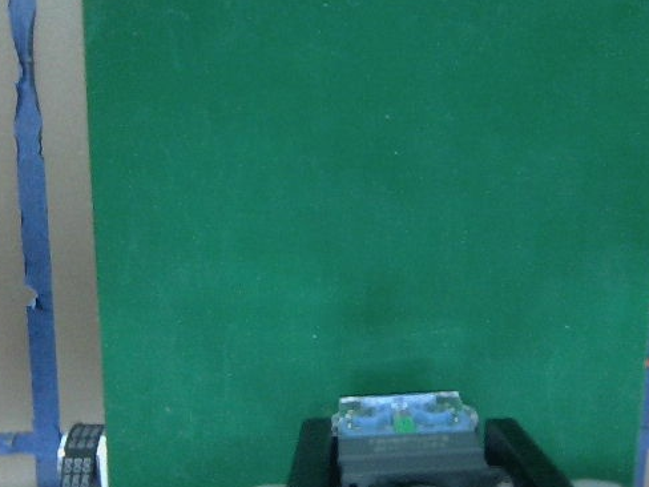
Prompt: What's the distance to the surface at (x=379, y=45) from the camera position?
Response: That's 6.0 in.

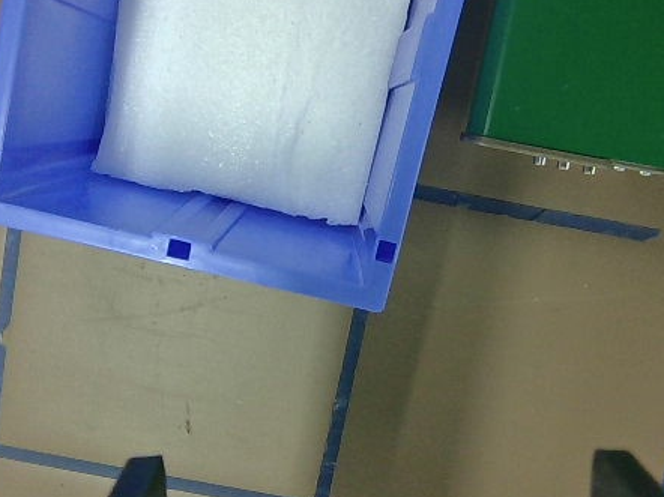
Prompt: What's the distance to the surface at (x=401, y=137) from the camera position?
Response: That's 12.4 in.

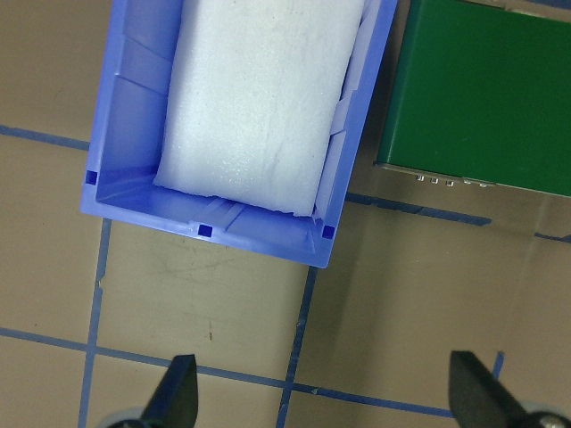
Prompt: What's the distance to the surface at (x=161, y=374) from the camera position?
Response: That's 19.6 in.

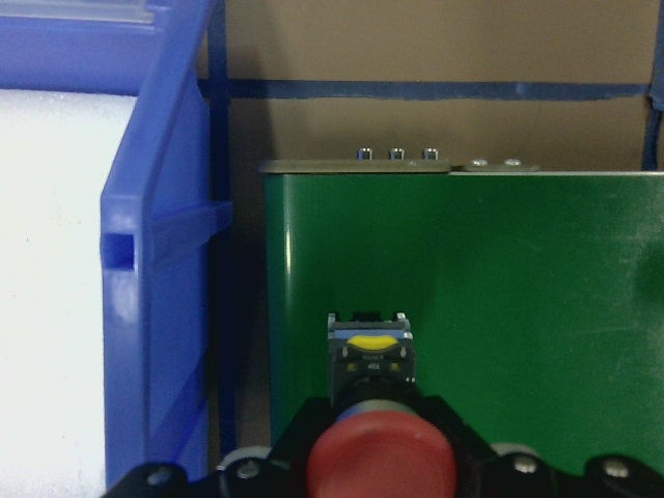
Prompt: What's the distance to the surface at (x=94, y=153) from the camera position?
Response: That's 9.3 in.

